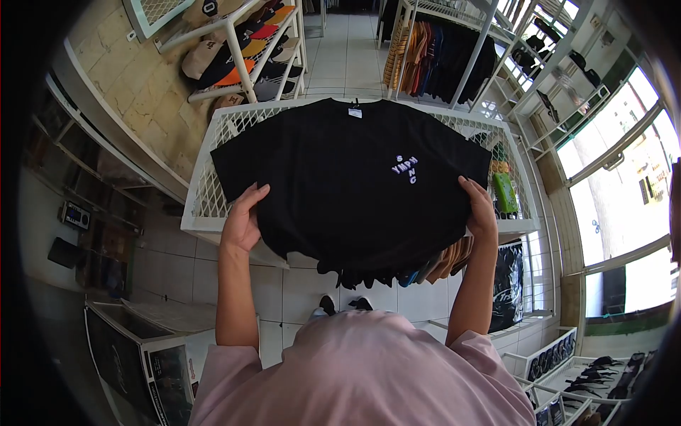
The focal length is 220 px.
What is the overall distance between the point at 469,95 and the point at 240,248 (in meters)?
2.155

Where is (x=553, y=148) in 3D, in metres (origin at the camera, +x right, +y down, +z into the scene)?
(2.229, -0.705, 1.568)

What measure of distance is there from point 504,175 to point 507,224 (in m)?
0.132

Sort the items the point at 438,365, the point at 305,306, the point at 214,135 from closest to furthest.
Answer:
1. the point at 438,365
2. the point at 214,135
3. the point at 305,306

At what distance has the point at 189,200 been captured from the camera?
44.3cm

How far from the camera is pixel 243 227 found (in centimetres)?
34.1

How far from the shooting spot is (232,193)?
0.445 meters

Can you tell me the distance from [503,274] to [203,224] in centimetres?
115.9

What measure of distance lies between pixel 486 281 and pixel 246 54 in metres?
1.065

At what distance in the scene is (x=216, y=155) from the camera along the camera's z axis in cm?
48.6

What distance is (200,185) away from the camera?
18.19 inches

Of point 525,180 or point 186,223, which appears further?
point 525,180

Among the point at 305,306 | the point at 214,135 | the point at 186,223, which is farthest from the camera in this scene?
the point at 305,306

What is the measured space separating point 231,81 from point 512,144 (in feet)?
3.204

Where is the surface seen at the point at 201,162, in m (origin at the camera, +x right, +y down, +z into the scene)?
(-0.413, -0.134, 0.480)

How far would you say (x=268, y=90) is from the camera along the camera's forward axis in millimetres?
898

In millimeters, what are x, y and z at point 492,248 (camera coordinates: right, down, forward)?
(270, 72, 358)

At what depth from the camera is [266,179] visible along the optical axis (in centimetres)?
45.5

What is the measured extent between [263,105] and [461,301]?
71.7 cm

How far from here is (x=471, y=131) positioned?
0.555 m

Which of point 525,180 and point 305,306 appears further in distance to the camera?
point 305,306

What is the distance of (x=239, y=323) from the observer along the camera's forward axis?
31.5 cm
